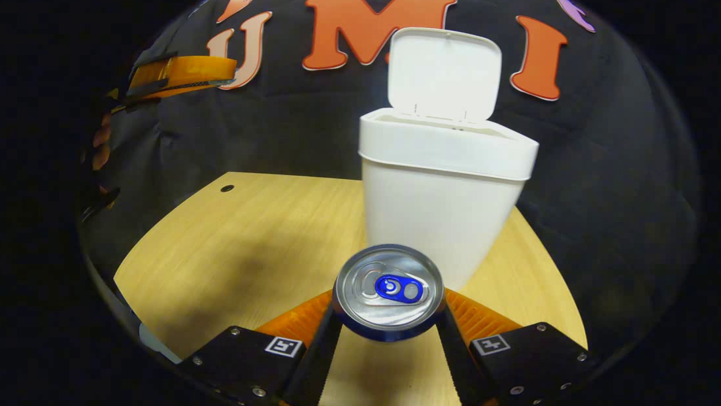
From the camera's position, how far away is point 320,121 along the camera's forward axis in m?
0.550

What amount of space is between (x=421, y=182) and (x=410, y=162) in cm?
2.5

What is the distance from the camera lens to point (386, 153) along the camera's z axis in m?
0.180

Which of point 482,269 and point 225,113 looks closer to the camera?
point 482,269

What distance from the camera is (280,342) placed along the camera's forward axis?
0.226 feet

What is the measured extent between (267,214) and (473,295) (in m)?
0.502

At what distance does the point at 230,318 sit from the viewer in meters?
0.235

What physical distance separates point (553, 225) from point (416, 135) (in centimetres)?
64.5

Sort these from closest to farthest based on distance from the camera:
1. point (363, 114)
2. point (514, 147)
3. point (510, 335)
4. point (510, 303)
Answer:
point (510, 335) < point (514, 147) < point (510, 303) < point (363, 114)

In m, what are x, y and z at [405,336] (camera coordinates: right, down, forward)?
(0.023, 0.086, 0.094)

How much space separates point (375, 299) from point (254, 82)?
2.263ft

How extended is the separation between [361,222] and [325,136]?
316mm

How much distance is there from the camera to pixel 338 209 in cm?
51.5

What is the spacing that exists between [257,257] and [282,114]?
463 millimetres

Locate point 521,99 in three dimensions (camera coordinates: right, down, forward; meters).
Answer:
(0.405, -0.307, 0.353)

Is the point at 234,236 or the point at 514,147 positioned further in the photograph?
the point at 234,236

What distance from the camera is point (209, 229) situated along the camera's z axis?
1.409 ft

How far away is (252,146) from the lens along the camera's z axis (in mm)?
671

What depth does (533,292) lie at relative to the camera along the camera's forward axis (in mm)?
250

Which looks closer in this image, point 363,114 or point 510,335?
point 510,335

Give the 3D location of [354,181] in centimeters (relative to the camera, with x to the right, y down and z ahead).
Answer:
(-1.9, -7.7, 65.8)

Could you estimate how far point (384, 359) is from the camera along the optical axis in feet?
0.645

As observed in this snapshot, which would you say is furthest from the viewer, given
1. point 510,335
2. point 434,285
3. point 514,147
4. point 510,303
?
point 510,303
